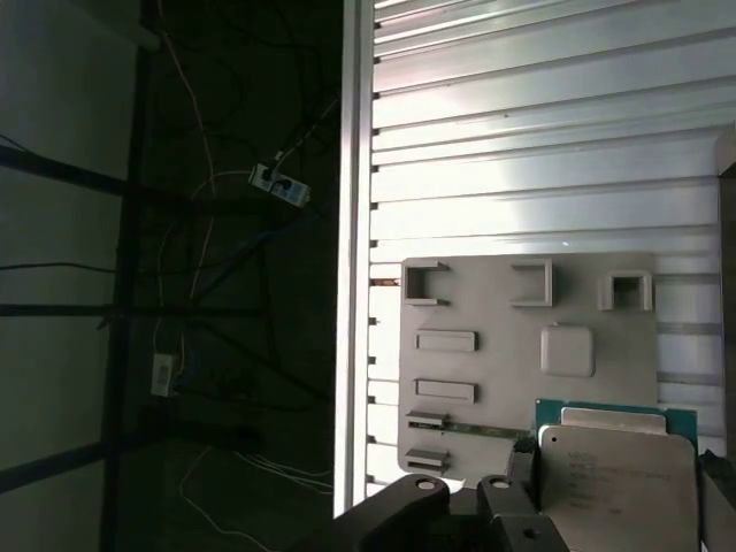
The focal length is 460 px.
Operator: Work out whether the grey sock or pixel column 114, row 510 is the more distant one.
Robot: not in frame
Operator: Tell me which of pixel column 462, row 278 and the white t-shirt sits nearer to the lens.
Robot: white t-shirt not found
Operator: Where in the image can you see the grey plastic tray?
Robot: column 507, row 345
Operator: Can you see the cpu?
Robot: yes
